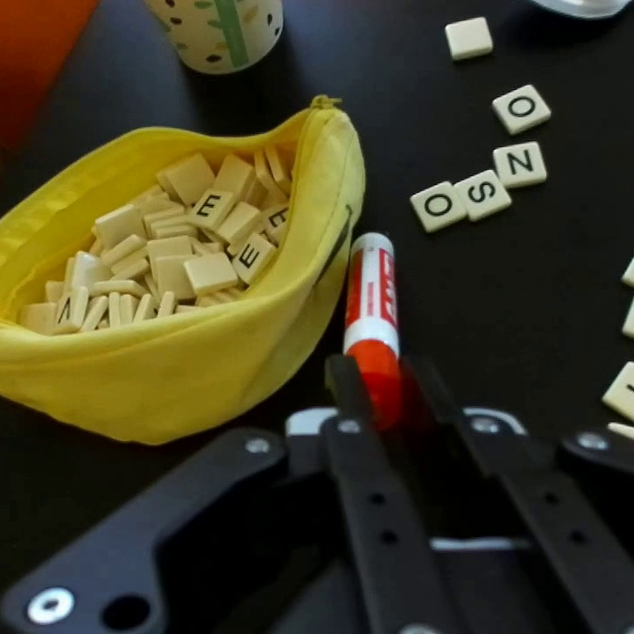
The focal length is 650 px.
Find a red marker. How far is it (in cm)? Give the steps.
Position in the image: (372, 300)
Opposite edges: (345, 333), (397, 329)
Apparent size = √((397 − 345)² + (333 − 329)²) = 52 px
Real size ≈ 1.6 cm
Depth = focal length × real size ÷ apparent size = 650 × 1.6 ÷ 52 = 20.0 cm
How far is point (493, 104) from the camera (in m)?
0.30
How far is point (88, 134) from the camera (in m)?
0.35
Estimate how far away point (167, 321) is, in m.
0.23
